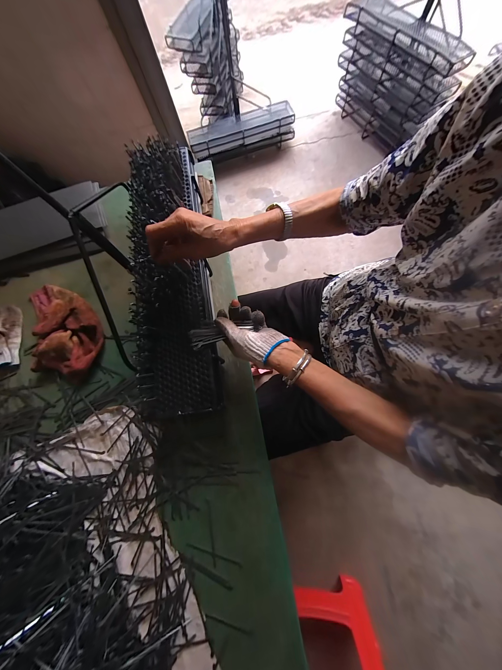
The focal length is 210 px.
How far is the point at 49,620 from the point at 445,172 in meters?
0.788

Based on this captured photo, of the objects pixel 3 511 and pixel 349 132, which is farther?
pixel 349 132

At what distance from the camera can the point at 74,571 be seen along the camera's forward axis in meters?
0.377

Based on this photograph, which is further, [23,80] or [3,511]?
[23,80]

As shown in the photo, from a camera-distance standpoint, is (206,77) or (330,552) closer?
(330,552)

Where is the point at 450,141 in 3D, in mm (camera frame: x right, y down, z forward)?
(179, -174, 189)

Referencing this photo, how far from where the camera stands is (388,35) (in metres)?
1.059

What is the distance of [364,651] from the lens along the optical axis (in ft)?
2.023

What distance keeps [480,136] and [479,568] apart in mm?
1446

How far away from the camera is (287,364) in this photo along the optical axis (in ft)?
1.026

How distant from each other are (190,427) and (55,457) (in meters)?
0.299

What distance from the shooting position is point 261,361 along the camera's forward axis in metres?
0.318

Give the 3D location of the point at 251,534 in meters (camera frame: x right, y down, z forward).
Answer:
(0.002, 0.369, 0.390)

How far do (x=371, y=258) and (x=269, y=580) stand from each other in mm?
1270

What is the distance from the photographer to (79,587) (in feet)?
1.188

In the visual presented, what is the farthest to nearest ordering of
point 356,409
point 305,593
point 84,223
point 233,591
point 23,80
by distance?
point 23,80 > point 305,593 > point 233,591 > point 84,223 > point 356,409

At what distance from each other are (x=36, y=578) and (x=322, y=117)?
2.316m

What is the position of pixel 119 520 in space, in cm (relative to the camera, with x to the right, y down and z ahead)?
(-25.8, 36.1, 41.3)

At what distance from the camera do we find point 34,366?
18.75 inches

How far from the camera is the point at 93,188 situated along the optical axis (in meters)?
0.595

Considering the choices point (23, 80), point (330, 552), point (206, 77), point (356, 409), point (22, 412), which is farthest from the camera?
point (206, 77)

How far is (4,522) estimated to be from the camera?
38.0cm

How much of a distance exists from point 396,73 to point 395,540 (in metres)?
2.111
